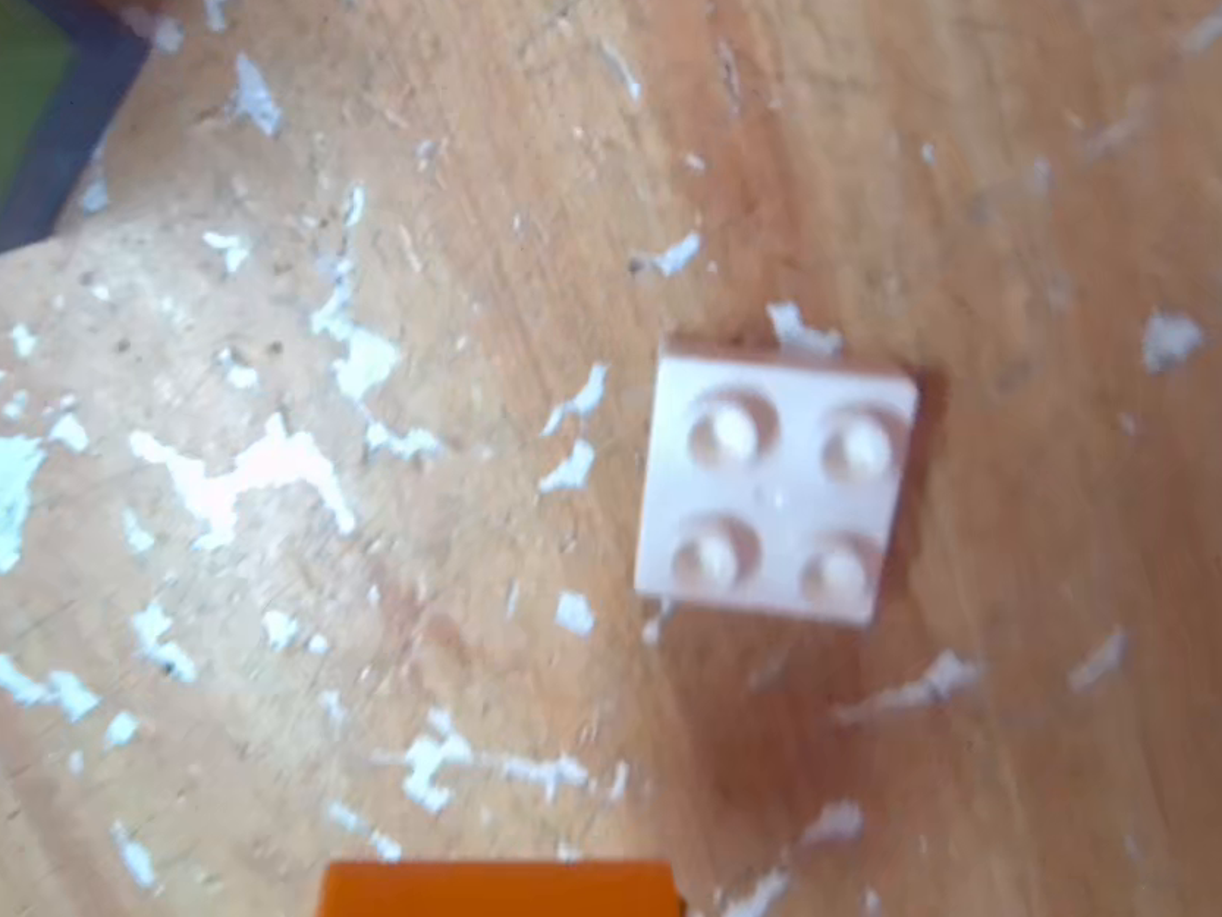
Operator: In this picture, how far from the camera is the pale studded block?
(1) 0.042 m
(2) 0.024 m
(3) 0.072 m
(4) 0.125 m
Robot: 4
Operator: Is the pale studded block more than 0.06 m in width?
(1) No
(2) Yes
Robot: 1
